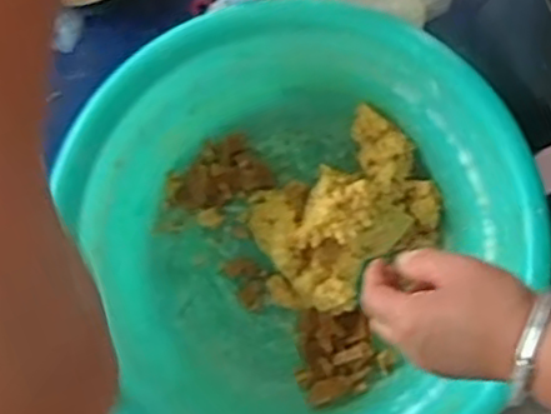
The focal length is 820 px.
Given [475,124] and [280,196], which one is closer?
[475,124]

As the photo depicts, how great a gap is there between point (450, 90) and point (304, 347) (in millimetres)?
308

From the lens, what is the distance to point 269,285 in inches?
33.75

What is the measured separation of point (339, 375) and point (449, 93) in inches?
12.26

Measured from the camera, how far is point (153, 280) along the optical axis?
0.856 metres

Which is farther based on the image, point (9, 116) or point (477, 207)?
point (477, 207)

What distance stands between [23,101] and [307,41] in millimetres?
604

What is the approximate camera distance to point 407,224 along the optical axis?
0.849 metres

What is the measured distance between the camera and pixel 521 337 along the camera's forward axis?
0.454 meters

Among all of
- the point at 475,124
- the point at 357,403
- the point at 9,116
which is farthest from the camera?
the point at 357,403

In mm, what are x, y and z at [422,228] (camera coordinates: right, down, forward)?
(156, 22, 855)

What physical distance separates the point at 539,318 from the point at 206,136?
480 mm

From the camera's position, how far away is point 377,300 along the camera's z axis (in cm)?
51.2

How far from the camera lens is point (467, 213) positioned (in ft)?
2.653

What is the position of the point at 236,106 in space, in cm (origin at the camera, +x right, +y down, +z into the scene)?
(-4.0, -10.3, 84.2)

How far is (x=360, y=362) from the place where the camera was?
833 mm

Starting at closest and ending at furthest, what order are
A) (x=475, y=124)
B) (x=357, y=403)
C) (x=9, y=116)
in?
(x=9, y=116), (x=475, y=124), (x=357, y=403)

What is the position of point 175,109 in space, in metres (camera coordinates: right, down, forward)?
(-0.098, -0.096, 0.802)

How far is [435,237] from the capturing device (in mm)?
857

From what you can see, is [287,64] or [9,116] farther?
[287,64]

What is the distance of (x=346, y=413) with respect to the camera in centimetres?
81.6

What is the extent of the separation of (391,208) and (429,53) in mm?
177

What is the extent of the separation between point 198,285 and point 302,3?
1.041 ft
